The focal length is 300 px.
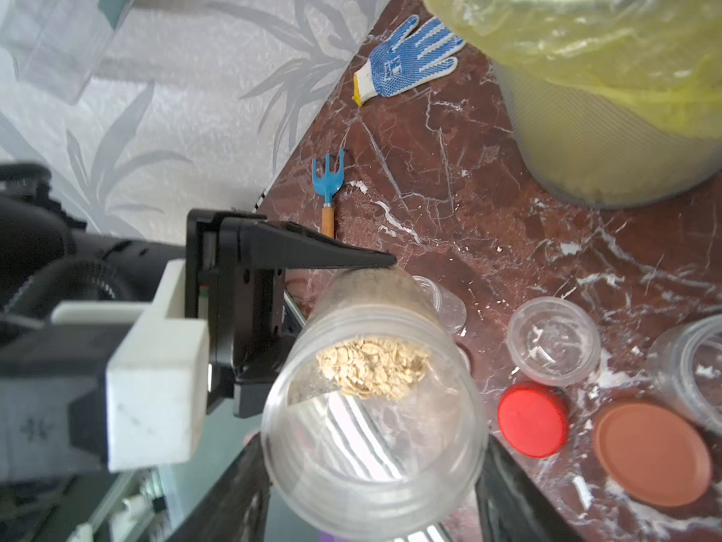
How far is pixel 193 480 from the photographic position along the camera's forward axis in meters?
0.637

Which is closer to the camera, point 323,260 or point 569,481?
point 323,260

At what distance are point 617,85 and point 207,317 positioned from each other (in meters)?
0.252

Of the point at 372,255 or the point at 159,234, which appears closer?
the point at 372,255

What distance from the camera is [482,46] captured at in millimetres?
187

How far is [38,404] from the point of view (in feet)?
0.241

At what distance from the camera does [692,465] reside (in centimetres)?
25.6

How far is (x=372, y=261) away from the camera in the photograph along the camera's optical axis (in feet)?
0.530

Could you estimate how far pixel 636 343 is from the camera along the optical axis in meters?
0.306

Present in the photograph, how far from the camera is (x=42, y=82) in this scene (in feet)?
1.314

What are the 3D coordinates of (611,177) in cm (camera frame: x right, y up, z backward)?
(23.4, 8.1, -27.7)

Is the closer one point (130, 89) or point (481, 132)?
point (481, 132)

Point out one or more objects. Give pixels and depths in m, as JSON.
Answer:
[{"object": "small blue rake", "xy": [329, 188], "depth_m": 0.570}]

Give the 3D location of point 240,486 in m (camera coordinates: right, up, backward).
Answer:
(-0.028, -0.046, -0.071)

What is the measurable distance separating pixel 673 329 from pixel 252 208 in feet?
2.647

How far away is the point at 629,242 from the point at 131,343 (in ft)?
1.429

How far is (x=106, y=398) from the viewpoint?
7.8 centimetres

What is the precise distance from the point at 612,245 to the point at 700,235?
2.76 inches
